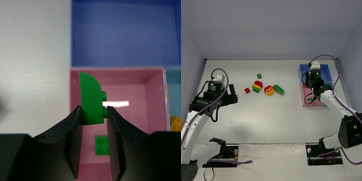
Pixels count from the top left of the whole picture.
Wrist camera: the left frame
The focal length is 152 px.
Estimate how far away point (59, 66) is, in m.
0.301
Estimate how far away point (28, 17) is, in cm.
31.2
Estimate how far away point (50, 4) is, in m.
0.320
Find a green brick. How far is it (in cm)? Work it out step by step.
Location: (89, 97)
Endpoints: (91, 75), (96, 124)
Span in the image = √((96 − 91)² + (124 − 75)²) = 49 px
Physical span ≈ 4.3 cm
Distance = focal length × physical span / span in the image = 152 × 4.3 / 49 = 13.3 cm
